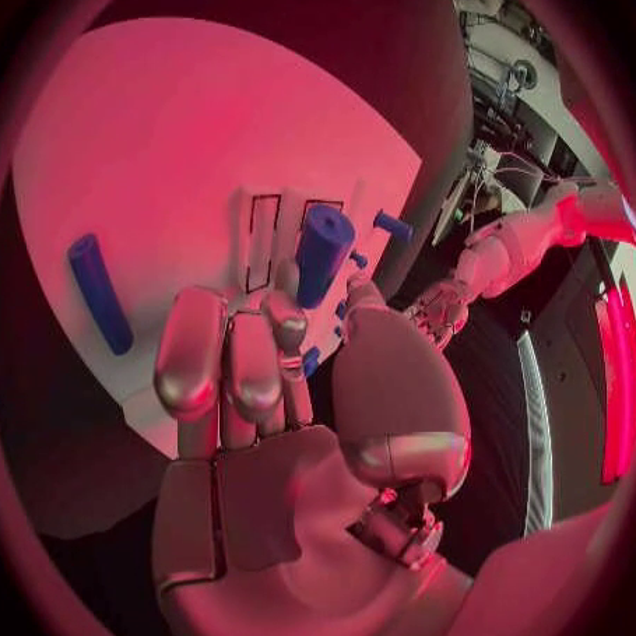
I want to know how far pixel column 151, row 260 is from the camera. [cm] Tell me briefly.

Looking through the camera, pixel column 151, row 260 is about 7.2 cm away.

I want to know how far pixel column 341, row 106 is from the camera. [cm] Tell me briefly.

Looking through the camera, pixel column 341, row 106 is about 10.0 cm away.

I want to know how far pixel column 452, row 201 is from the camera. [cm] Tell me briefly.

Looking through the camera, pixel column 452, row 201 is about 123.0 cm away.

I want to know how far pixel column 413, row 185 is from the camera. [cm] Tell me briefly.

Looking through the camera, pixel column 413, row 185 is about 26.2 cm away.

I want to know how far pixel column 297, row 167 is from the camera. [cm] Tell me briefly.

Looking through the camera, pixel column 297, row 167 is about 10.8 cm away.

